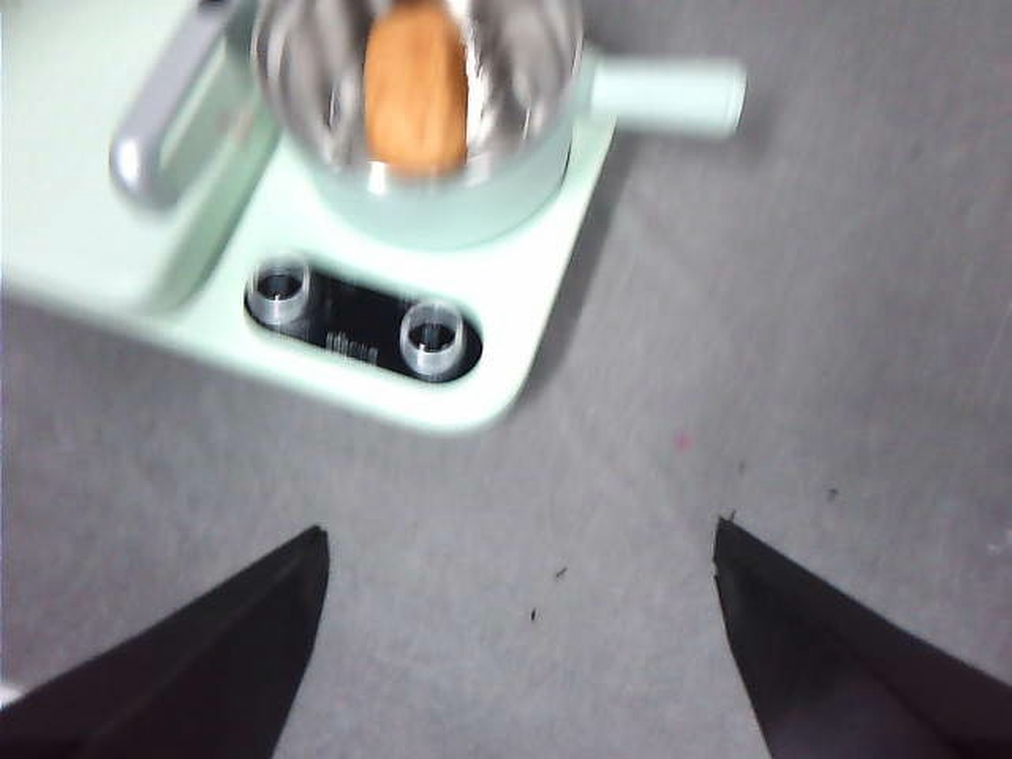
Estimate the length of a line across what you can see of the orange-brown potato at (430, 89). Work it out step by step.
True span ≈ 5.0 cm
Edges: (364, 89), (467, 89)
Apparent span = 467 - 364 = 103 px
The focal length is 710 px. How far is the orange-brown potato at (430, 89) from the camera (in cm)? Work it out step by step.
Distance = focal length · true span / apparent span = 710 · 5.0 / 103 = 34.5 cm
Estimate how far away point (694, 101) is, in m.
0.36
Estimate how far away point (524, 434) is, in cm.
42.9
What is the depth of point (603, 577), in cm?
40.4
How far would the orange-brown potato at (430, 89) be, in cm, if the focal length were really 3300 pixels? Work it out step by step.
Distance = focal length · true span / apparent span = 3300 · 5.0 / 103 = 160.2 cm
